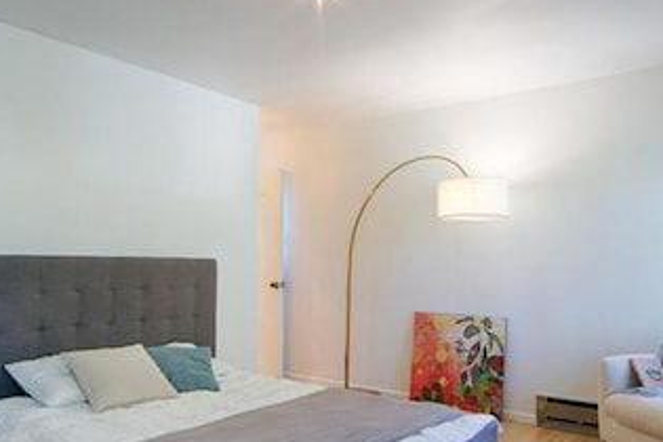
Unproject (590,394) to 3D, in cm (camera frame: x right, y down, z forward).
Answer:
(191, 129, 408)

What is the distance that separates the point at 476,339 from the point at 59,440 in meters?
3.25

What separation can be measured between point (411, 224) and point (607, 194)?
1.65 metres

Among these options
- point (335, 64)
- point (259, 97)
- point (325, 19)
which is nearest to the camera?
point (325, 19)

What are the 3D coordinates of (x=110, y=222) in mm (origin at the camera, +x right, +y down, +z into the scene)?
(-1487, 18, 3776)

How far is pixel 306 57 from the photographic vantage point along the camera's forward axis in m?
3.79

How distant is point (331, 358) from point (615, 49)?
11.8ft

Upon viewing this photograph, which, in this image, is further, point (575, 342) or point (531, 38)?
point (575, 342)

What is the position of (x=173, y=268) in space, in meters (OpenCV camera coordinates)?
(-1.13, 0.35, 4.01)

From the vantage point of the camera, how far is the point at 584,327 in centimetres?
415

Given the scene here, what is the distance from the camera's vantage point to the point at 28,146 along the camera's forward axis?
3.37 meters

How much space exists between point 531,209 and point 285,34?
7.73 feet

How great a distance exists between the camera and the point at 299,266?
5.83 m

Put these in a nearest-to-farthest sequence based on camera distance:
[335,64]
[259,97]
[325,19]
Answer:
1. [325,19]
2. [335,64]
3. [259,97]

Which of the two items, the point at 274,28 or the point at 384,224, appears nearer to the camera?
the point at 274,28

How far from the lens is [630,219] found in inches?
158

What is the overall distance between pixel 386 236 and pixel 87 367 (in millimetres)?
3013

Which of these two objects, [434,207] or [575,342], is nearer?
[575,342]

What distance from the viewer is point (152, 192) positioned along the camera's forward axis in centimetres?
405

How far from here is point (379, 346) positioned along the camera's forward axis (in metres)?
5.23

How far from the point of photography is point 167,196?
4.16 meters

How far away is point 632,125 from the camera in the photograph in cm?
405

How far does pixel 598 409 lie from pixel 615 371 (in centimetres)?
40
